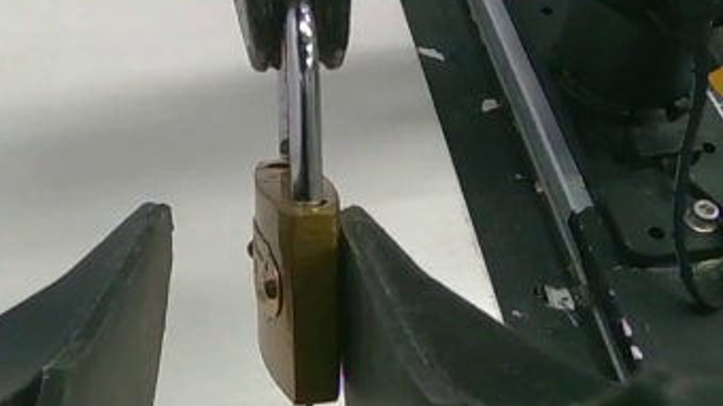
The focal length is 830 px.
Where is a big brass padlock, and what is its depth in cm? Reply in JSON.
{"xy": [294, 249], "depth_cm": 12.3}
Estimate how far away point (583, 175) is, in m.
0.365
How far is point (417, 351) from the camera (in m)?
0.083
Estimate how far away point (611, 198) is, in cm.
35.0
